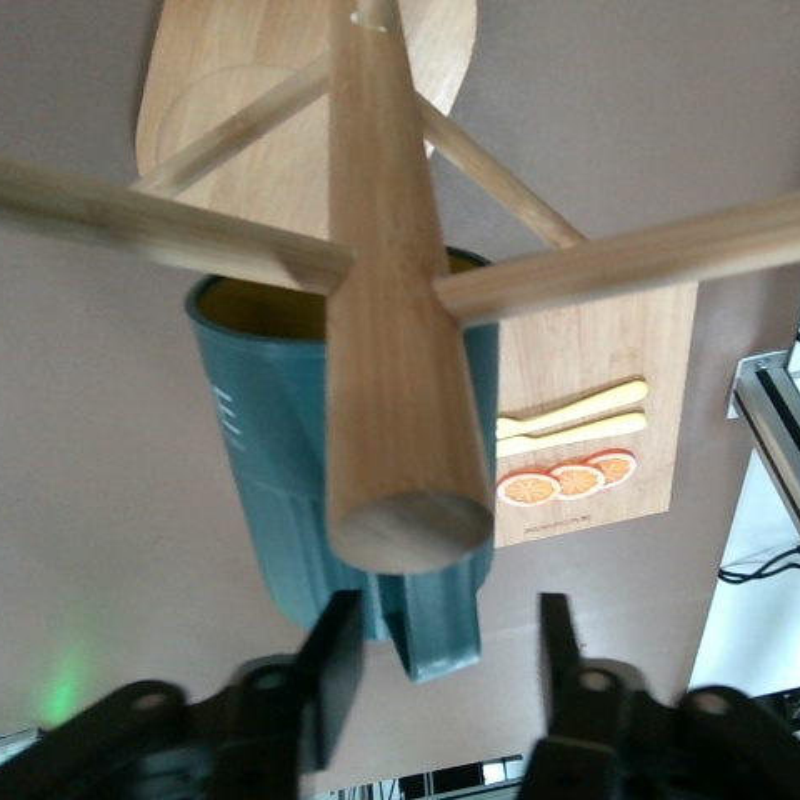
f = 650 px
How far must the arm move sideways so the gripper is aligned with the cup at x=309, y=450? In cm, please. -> left 3.0
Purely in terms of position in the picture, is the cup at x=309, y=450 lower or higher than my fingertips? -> higher
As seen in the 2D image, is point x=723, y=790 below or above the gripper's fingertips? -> below
